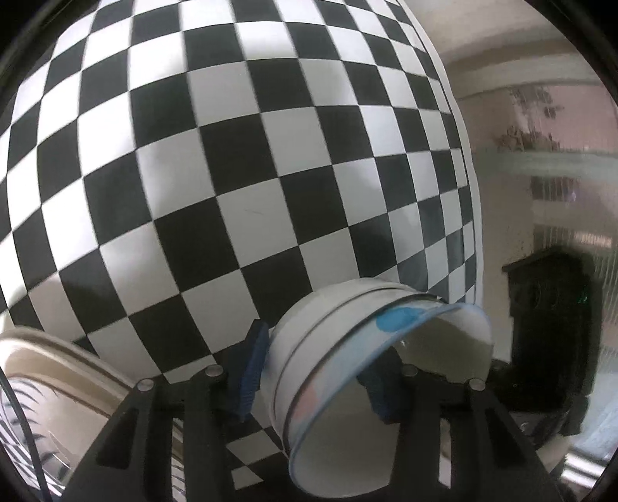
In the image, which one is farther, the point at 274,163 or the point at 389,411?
the point at 274,163

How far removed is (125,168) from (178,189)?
4.1 centimetres

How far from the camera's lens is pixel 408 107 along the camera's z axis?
0.623 feet

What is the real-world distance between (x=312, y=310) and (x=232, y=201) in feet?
0.271

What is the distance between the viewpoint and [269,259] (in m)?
0.155

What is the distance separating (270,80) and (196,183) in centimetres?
9.1

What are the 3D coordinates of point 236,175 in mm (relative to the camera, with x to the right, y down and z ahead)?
(-45, -47, 138)

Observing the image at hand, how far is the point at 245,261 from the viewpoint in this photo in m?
0.147

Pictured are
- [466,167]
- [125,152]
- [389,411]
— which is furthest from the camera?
[466,167]

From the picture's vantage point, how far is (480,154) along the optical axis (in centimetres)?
37.7

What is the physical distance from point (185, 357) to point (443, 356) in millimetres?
171

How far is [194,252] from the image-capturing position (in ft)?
0.432

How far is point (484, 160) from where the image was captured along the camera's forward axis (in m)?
0.375

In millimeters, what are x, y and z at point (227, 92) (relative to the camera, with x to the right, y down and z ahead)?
(-54, -106, 125)

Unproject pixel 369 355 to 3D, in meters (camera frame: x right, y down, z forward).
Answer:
(0.020, 0.034, 0.071)

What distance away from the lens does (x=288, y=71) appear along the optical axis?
14.0 centimetres

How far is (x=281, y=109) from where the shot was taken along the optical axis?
14.3cm

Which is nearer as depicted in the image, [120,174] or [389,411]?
[389,411]

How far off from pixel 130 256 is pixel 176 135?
7.9cm

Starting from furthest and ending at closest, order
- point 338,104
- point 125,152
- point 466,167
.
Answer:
point 466,167 > point 338,104 > point 125,152

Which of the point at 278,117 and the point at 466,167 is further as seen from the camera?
the point at 466,167

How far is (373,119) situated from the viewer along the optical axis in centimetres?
17.5
